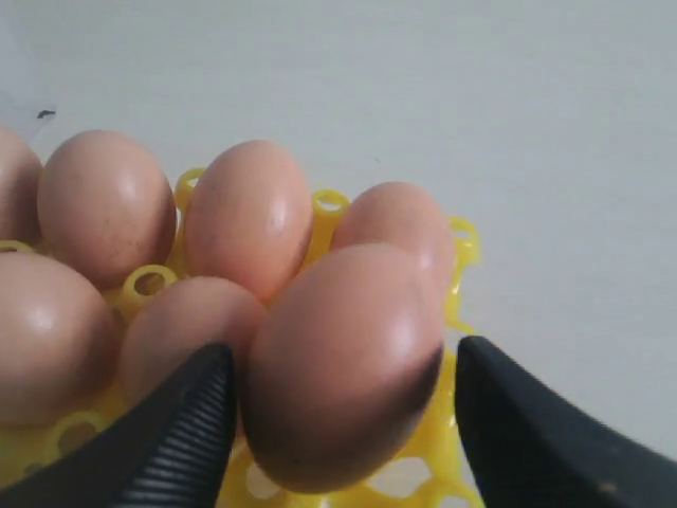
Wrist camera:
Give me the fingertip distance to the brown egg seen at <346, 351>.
0.8 in
